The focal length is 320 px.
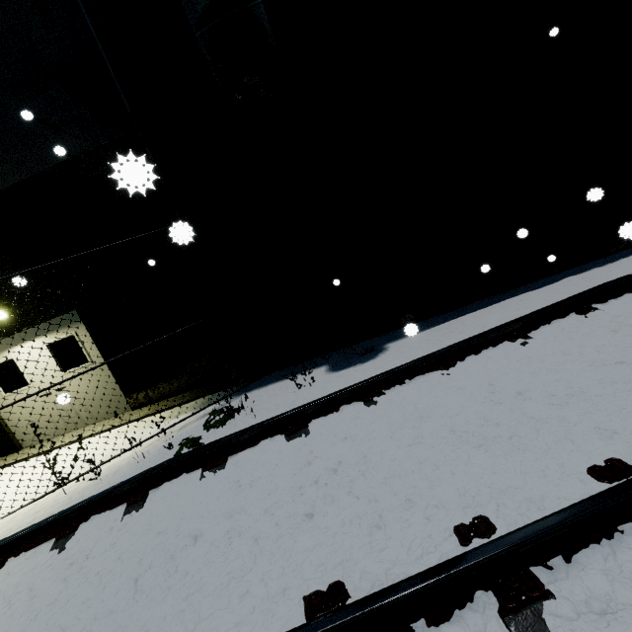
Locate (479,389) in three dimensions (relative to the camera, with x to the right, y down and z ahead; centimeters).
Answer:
(152, 68, 293)

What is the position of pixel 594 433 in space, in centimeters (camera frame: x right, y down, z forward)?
(181, 76, 205)

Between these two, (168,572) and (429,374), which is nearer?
(168,572)

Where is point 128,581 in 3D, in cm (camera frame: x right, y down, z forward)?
(-136, 193, 230)

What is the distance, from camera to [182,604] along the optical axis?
1970 millimetres

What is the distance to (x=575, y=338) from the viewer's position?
3.19 metres

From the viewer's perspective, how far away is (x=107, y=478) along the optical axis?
3.97m

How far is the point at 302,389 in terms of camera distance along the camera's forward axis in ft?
14.2

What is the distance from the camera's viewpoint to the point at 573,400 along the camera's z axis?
7.93 ft

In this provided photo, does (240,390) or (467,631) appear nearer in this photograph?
(467,631)

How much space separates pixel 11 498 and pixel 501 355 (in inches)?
303

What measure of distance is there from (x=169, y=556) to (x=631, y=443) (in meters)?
3.20

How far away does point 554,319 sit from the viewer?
3.62 meters

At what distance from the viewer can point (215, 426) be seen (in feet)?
13.1

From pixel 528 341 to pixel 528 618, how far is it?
107 inches

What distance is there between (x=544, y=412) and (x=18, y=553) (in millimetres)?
4995

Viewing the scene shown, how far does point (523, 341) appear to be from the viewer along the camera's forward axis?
3.46 metres

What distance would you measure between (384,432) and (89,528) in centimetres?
302

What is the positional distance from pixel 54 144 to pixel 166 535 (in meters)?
6.87

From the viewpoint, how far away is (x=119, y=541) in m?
2.77

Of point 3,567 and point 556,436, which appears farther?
point 3,567

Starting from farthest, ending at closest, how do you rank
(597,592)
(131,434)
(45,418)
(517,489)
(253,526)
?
(45,418) → (131,434) → (253,526) → (517,489) → (597,592)

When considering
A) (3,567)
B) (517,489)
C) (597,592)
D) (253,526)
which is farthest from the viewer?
(3,567)
